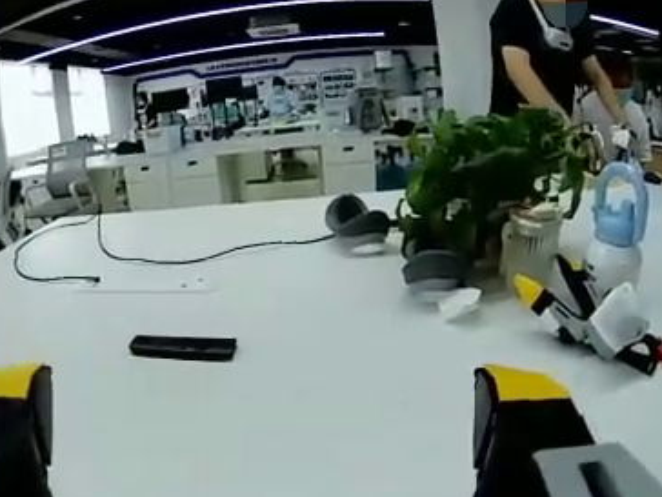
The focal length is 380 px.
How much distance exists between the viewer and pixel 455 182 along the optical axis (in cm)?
60.7

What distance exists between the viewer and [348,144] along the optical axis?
2726 mm

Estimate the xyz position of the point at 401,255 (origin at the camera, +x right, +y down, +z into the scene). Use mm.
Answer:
(147, 17, 798)

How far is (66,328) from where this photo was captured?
1.694 ft

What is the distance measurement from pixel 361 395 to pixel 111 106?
618.4 centimetres

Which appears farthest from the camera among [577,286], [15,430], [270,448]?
[577,286]

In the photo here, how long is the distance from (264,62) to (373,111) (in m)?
2.683

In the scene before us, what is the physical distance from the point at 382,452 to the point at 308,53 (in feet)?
18.806

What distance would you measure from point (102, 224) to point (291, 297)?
0.823m

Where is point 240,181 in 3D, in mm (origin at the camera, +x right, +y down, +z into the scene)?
(-719, -539, 2992)

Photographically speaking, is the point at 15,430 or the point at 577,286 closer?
the point at 15,430

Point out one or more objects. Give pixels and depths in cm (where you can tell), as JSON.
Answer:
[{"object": "potted plant", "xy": [486, 186], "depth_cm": 59.4}, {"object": "spray bottle", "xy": [615, 213]}]

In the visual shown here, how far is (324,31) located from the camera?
5.142 meters

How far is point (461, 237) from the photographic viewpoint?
2.051ft

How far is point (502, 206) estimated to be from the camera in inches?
23.68

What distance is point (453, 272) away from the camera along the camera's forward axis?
1.890ft

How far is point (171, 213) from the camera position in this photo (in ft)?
3.958

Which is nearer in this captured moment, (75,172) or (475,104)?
(475,104)
